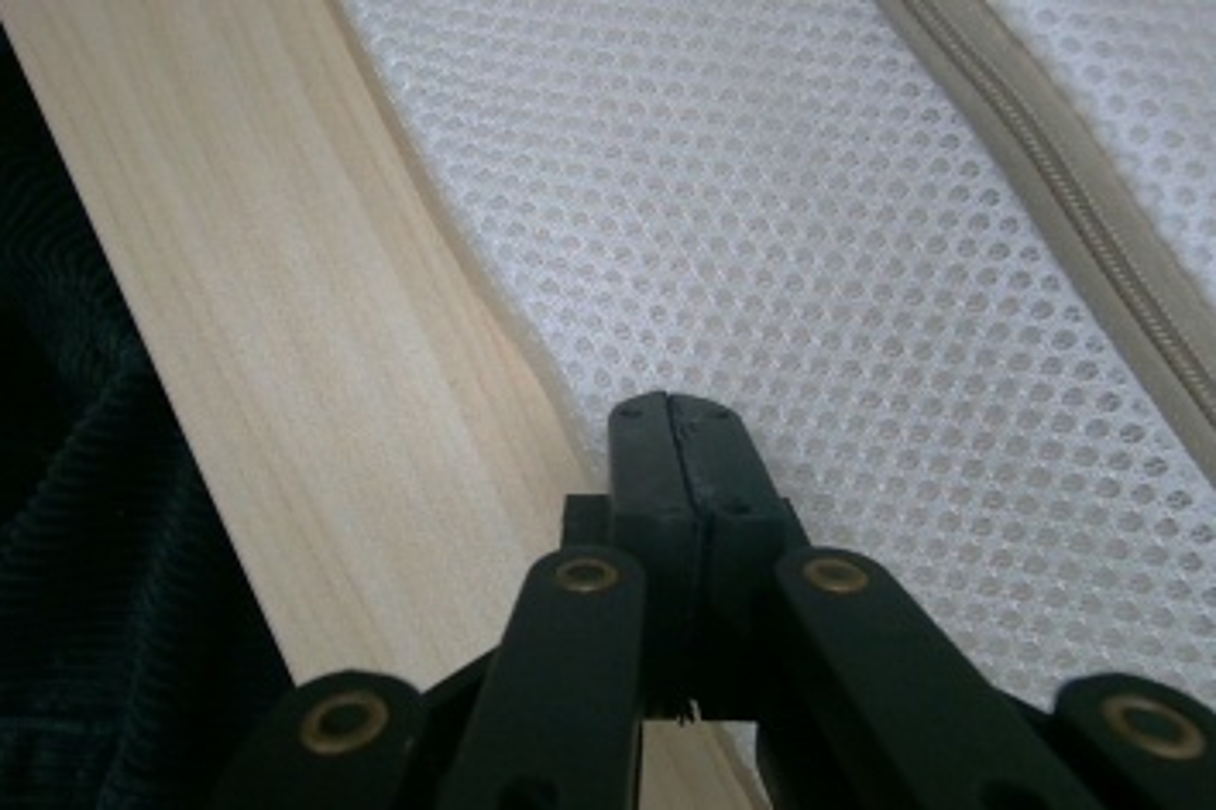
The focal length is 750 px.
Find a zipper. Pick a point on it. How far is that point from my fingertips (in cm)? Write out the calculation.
Where the fingertips would meet: pixel (662, 454), depth ~ 11.2 cm
Zipper: pixel (1114, 221), depth ~ 10.6 cm
Ahead = object depth - fingertip depth = 10.6 - 11.2 = -0.6 cm
Right of the fingertips ~ 6.4 cm
Down from the fingertips ~ -3.4 cm
Total distance = sqrt(ahead**2 + right**2 + down**2) = sqrt((-0.6)**2 + 6.4**2 + (-3.4)**2) = 7.3 cm
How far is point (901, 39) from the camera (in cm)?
11.6
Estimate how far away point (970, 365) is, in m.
0.107
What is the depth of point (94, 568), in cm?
14.1
